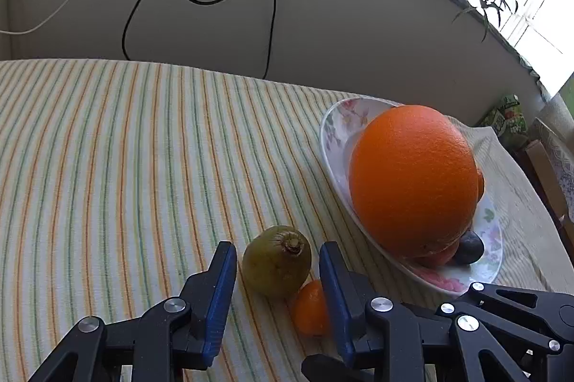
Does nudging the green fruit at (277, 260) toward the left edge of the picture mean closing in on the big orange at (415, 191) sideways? no
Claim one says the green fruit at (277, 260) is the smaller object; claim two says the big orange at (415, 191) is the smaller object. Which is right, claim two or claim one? claim one
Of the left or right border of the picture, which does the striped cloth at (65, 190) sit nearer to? left
